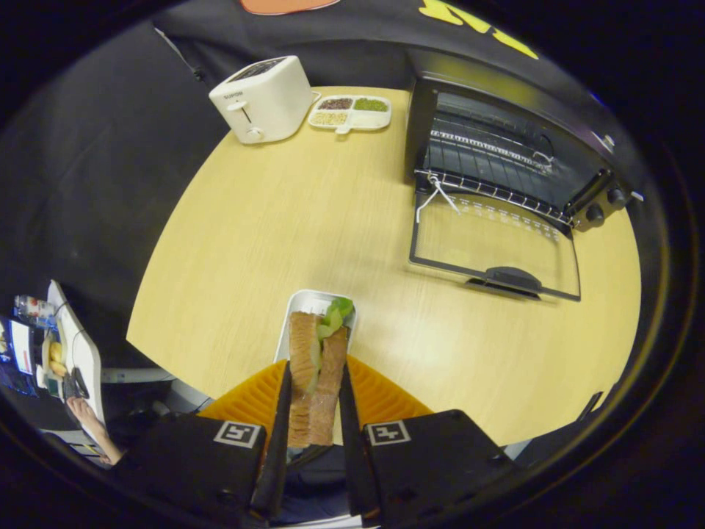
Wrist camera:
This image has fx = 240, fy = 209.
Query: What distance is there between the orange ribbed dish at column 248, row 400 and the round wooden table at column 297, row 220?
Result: 281 millimetres
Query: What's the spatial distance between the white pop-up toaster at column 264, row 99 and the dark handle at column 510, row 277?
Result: 444 millimetres
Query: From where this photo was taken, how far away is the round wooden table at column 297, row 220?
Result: 323 millimetres
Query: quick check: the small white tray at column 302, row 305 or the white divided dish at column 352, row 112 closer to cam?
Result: the small white tray
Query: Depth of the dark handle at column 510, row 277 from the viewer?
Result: 222 millimetres
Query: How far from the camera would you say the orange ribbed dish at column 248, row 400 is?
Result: 83 millimetres
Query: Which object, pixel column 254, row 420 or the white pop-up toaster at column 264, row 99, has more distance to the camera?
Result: the white pop-up toaster at column 264, row 99
